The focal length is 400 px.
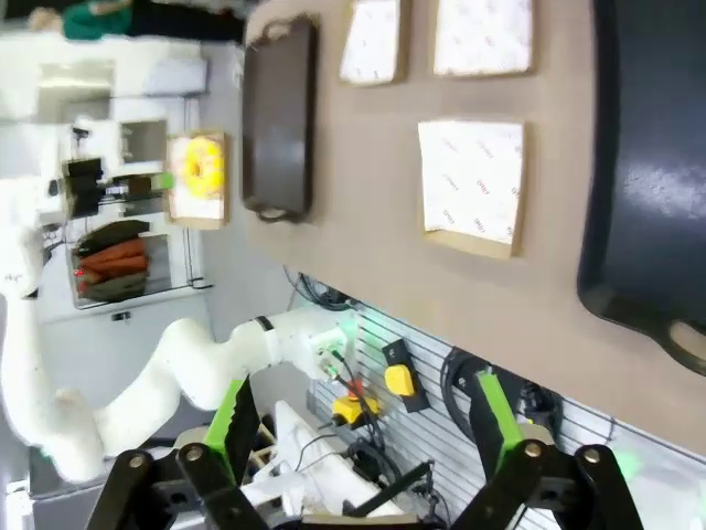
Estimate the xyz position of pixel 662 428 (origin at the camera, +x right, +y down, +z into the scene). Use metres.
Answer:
(0.308, 0.154, 0.292)

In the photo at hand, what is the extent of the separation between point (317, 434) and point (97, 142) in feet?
12.082

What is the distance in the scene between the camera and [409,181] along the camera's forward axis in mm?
518

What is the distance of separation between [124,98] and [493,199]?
4108mm

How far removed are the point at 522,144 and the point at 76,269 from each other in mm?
3894

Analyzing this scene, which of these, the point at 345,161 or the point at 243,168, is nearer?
the point at 345,161

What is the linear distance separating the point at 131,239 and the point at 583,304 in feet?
12.699

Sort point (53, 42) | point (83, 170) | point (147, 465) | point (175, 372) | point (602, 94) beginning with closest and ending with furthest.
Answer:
point (147, 465)
point (602, 94)
point (83, 170)
point (175, 372)
point (53, 42)

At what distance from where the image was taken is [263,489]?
894 mm

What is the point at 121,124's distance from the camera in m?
3.320

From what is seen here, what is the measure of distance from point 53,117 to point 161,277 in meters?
2.037

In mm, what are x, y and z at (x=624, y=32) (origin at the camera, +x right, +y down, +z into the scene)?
(247, -221, 255)

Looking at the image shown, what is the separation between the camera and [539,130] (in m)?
0.361

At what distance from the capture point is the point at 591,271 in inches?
12.82

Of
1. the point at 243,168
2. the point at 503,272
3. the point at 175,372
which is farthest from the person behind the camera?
the point at 243,168

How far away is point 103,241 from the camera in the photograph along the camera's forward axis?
3.220 m

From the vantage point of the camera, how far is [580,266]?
1.065 ft

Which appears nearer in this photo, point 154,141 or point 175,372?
point 175,372

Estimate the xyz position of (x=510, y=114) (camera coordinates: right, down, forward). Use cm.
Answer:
(16.8, -17.2, 38.3)

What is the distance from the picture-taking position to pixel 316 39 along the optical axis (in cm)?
61.9

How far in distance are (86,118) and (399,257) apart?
397.4 cm

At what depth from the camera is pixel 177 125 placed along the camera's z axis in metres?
3.670

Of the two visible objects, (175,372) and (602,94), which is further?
(175,372)
